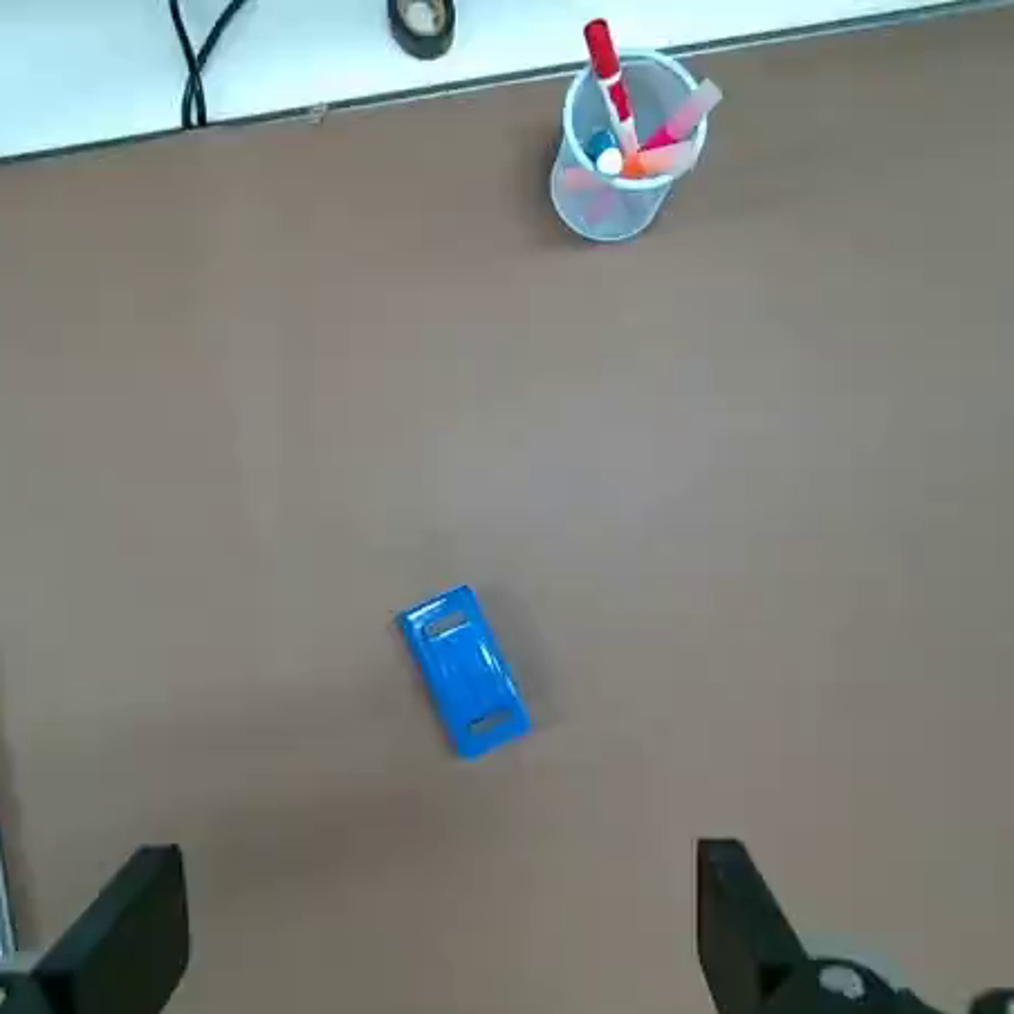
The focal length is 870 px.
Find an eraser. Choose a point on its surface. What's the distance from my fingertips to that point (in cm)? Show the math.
Where the fingertips would meet: pixel (448, 846), depth: about 15.6 cm
Eraser: pixel (461, 671), depth: about 57.7 cm
Forward = object depth - fingertip depth = 57.7 - 15.6 = 42.1 cm
Right of the fingertips: about -1.5 cm
Down from the fingertips: about 3.1 cm
Distance = sqrt(forward^2 + right^2 + down^2) = sqrt(42.1^2 + (-1.5)^2 + 3.1^2) = 42.2 cm
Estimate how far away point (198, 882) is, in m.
0.600
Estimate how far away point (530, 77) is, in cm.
62.9
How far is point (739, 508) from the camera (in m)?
0.621
